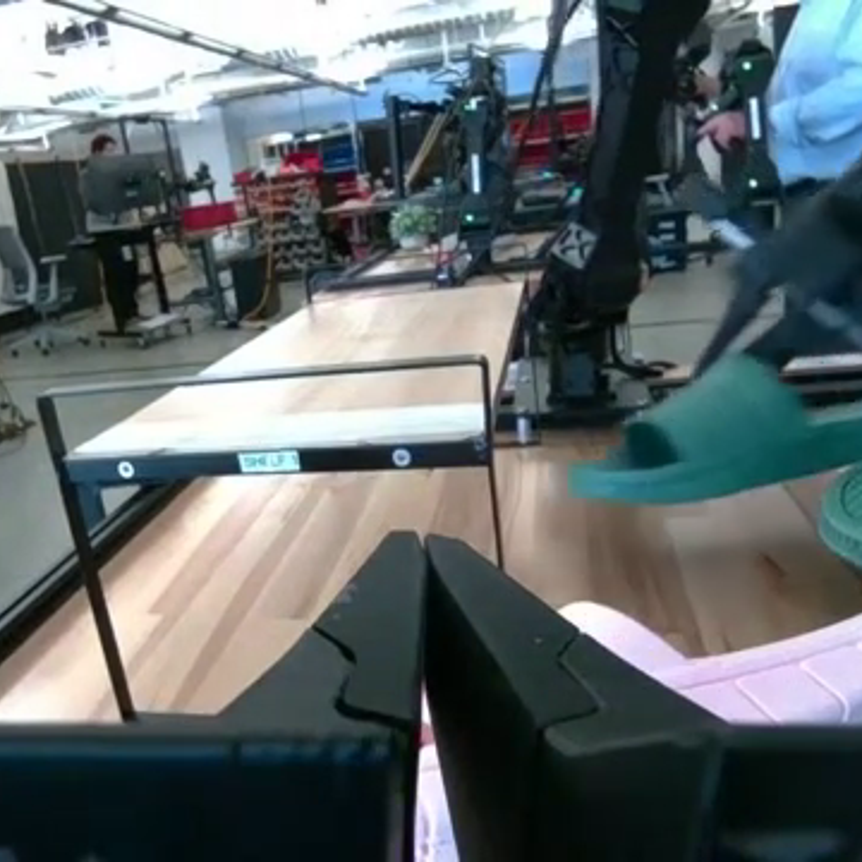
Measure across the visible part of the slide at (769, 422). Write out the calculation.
Actual size ≈ 7.2 cm
Edges: (754, 357), (784, 480)
Size in pixels = √((784 − 754)² + (480 − 357)²) = 127 px
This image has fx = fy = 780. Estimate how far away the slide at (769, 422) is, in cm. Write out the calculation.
Depth = focal length × actual size ÷ size in pixels = 780 × 7.2 ÷ 127 = 44.2 cm
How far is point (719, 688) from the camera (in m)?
0.20
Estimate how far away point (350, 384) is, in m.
0.41
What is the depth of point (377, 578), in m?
0.09
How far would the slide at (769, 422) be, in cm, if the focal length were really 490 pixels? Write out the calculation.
Depth = focal length × actual size ÷ size in pixels = 490 × 7.2 ÷ 127 = 27.8 cm
